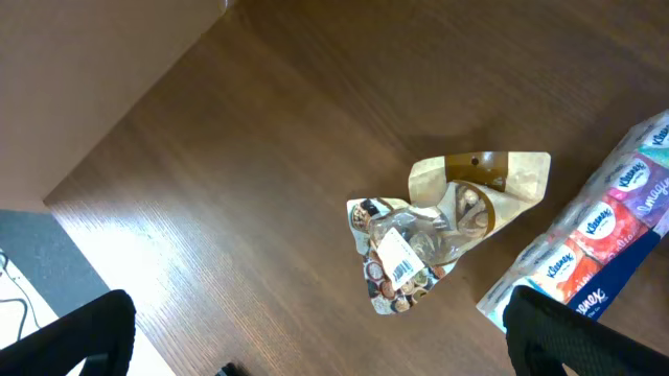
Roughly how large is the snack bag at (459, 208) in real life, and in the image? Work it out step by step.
Physical size ~ 20.5 cm
Opposite edges: (363, 263), (549, 158)
Size in the image = sqrt((549 - 363)**2 + (263 - 158)**2) = 214 px
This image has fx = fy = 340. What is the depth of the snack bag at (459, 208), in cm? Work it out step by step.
Depth = focal length * physical size / size in the image = 340 * 20.5 / 214 = 32.6 cm
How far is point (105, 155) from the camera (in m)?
0.480
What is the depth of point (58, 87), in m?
0.390
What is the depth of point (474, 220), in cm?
34.1
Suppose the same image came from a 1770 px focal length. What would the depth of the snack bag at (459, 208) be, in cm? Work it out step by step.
Depth = focal length * physical size / size in the image = 1770 * 20.5 / 214 = 169.6 cm
